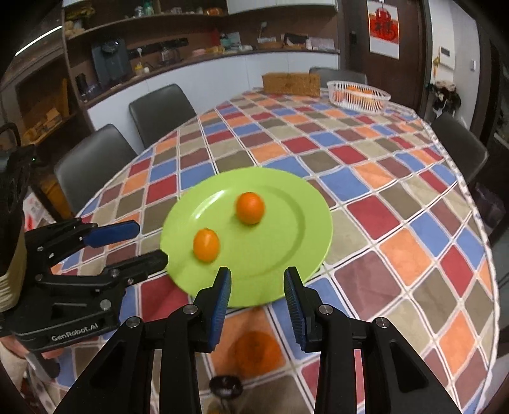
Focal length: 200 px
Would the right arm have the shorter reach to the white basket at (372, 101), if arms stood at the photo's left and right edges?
yes
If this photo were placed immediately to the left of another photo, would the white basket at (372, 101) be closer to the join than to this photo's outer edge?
yes
